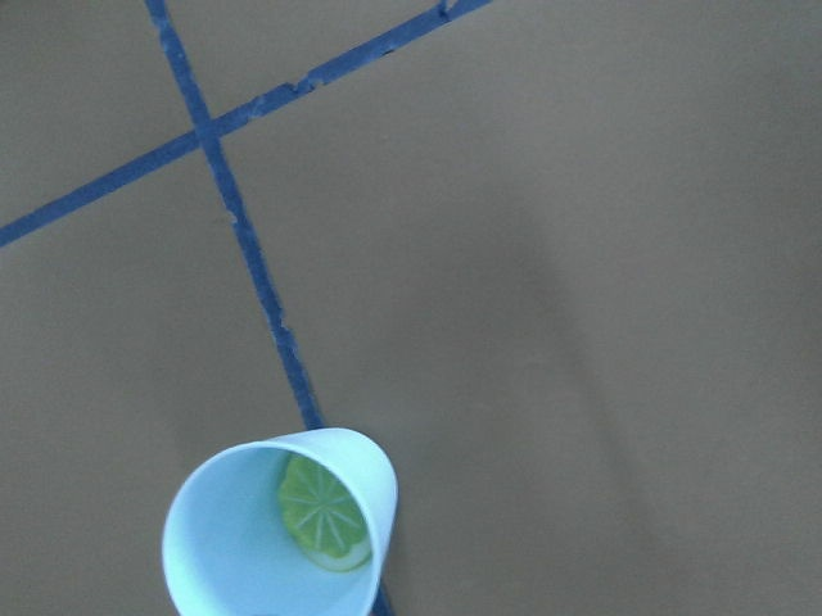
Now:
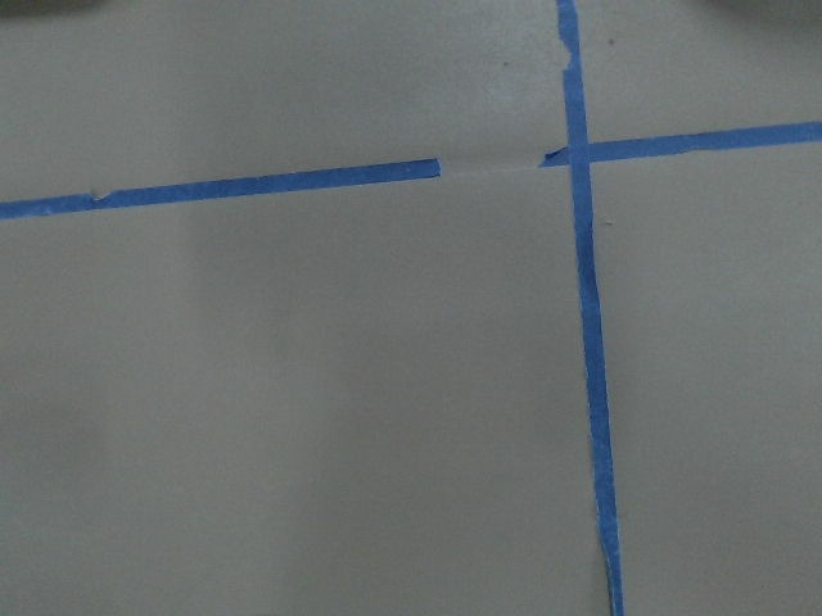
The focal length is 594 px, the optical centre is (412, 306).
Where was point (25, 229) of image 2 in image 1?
[368, 77]
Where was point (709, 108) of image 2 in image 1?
out of view
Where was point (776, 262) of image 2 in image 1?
out of view
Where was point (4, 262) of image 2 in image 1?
[357, 123]
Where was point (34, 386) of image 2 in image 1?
[445, 247]
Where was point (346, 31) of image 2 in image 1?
out of view
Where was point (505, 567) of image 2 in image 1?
out of view
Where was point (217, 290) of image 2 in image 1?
[634, 54]
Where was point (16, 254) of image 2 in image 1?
[368, 109]
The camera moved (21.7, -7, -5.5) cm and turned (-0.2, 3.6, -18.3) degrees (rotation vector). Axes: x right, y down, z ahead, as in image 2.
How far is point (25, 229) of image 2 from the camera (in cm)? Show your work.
In image 1: (368, 77)
Lens distortion: small
With the camera's turn undone = (368, 77) rotated by (0.2, -3.6, 18.3) degrees = (406, 66)
Disparity in x = 406 - 25 = 381 px
Pixels from centre = 406 - 412 = -6 px
Depth = (focal length * move right - pixels from centre * move ahead) / disparity = (594 * 21.7 - (-6) * (-5.5)) / 381 = (12889.8 - 33) / 381 = 12856.8 / 381 = 33.7 cm
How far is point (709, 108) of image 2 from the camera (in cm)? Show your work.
In image 1: out of view, so can't triangulate
Depth: about 30.1 cm
